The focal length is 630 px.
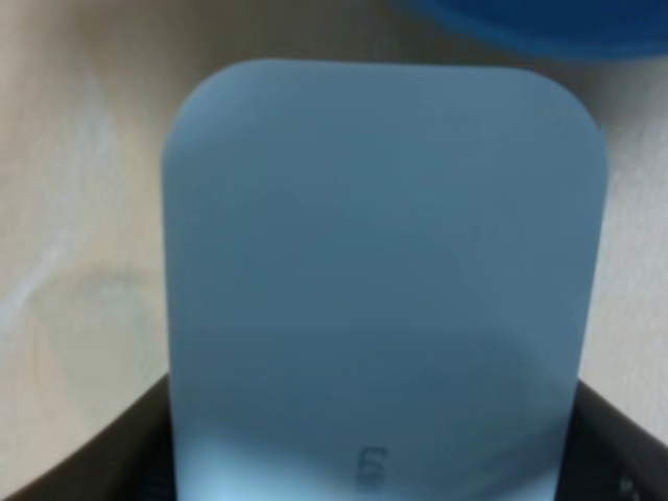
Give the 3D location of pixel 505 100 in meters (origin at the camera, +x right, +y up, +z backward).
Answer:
(0.021, 0.018, -0.079)

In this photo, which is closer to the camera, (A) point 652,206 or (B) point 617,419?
(B) point 617,419

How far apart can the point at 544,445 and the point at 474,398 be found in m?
0.013

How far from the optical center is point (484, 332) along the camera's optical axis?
0.085 meters

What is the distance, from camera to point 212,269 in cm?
8.4

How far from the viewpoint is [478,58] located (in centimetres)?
13.0

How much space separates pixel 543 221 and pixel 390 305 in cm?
2.2

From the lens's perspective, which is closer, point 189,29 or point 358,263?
point 358,263

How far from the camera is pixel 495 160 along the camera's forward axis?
0.080 metres

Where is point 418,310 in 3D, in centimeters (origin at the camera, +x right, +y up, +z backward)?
(1.1, -0.9, -8.4)

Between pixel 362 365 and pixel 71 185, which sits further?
pixel 71 185

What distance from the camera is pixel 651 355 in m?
0.148

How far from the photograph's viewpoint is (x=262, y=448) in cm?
8.9

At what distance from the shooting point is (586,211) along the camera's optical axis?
3.20 inches

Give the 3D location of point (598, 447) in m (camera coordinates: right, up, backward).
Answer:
(0.036, -0.027, -0.086)

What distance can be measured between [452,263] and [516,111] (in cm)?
2.1

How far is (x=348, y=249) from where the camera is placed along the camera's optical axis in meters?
0.083

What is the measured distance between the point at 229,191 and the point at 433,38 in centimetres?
6.9

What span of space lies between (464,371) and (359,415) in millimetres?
16

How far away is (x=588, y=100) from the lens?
13.2 centimetres
